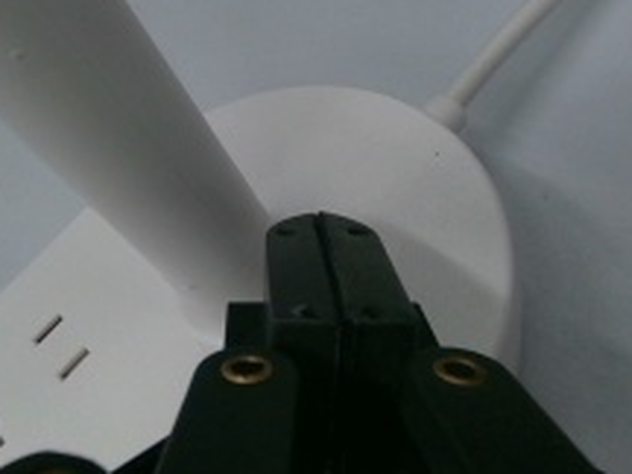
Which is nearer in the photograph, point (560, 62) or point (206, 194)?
point (206, 194)

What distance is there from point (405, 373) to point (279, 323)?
1.5 centimetres

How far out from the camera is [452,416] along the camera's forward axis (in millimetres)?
64

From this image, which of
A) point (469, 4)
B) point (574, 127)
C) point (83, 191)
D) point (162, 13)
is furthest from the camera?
point (162, 13)

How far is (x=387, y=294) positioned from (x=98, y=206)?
4.4cm

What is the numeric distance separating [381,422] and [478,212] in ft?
0.183

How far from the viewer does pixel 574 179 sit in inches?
5.92

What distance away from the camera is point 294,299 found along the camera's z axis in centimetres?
7.8

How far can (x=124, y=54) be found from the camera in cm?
7.5

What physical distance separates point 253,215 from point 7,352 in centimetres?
7.9

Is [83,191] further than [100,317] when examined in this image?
No

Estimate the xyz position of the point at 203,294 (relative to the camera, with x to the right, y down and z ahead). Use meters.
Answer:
(-0.017, 0.009, 0.095)

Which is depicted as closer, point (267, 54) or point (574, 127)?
point (574, 127)

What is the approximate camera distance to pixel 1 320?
14.1 centimetres

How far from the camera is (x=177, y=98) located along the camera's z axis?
0.086 m

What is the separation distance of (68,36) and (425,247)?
74 mm

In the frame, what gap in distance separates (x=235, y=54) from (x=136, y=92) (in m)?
0.135

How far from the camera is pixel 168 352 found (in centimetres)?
12.2

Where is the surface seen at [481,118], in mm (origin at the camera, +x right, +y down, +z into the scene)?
(42, -31, 168)

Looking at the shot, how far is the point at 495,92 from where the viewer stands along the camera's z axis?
0.558ft

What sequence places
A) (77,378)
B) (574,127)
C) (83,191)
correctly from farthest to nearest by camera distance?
1. (574,127)
2. (77,378)
3. (83,191)

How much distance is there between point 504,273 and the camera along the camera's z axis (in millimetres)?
114

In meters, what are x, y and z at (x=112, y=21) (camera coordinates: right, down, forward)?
(-0.024, -0.025, 0.072)
